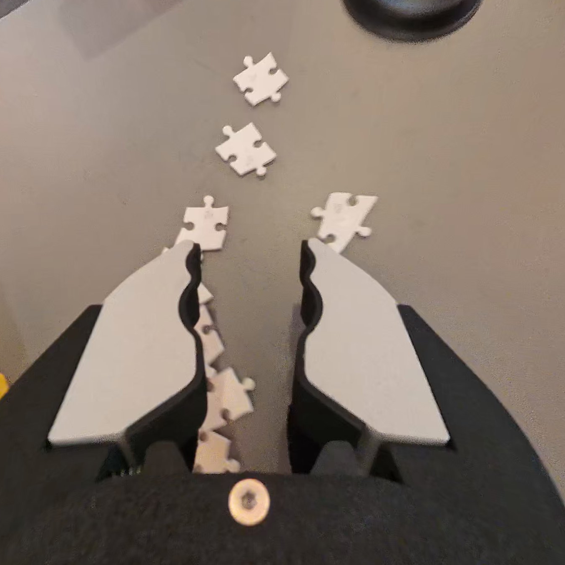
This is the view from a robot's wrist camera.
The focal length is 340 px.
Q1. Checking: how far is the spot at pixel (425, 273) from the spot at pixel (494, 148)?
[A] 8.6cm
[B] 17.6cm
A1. [A] 8.6cm

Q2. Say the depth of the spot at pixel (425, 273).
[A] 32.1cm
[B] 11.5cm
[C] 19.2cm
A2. [C] 19.2cm

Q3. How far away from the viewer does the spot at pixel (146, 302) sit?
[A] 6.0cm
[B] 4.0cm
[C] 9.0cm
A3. [C] 9.0cm

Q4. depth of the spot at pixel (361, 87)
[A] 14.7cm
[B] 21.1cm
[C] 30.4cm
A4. [B] 21.1cm

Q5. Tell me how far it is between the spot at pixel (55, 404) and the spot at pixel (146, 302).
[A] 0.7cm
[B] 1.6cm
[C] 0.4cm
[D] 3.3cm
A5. [D] 3.3cm

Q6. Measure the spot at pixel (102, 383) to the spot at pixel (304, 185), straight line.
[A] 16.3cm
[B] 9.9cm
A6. [A] 16.3cm

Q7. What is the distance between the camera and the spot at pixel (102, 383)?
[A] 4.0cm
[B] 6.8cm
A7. [B] 6.8cm

